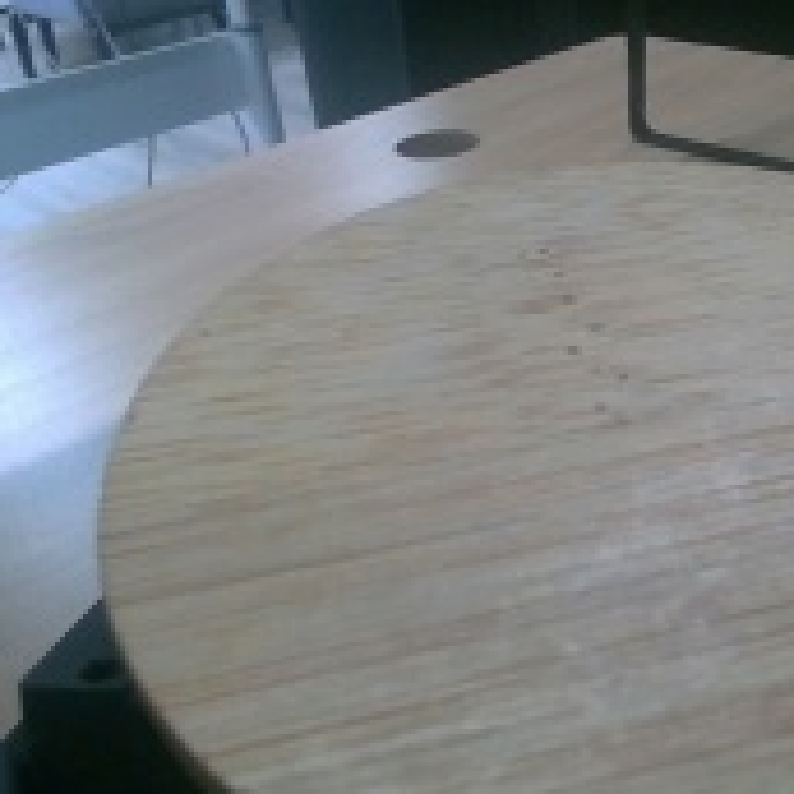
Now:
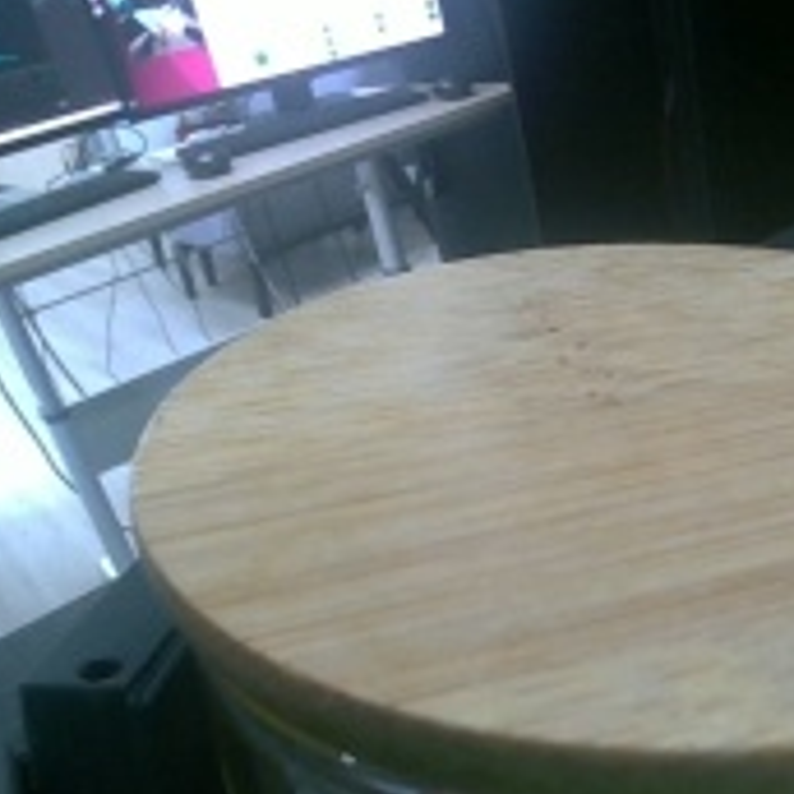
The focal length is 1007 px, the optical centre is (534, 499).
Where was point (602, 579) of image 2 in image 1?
moved
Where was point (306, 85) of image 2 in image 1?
out of view
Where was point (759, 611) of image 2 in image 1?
moved
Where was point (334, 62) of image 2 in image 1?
out of view
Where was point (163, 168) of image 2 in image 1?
out of view
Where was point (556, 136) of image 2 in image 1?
out of view
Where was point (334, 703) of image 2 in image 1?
on the gripper
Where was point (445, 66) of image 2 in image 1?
out of view
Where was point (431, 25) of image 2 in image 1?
out of view
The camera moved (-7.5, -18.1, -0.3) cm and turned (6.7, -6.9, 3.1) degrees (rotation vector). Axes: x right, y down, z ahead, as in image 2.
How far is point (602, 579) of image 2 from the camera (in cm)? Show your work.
Same point in image 1: it moved, so can't triangulate
Depth by eye ≈ 6.0 cm
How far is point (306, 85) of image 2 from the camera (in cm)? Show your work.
Same point in image 1: out of view, so can't triangulate
Depth by eye ≈ 189.5 cm
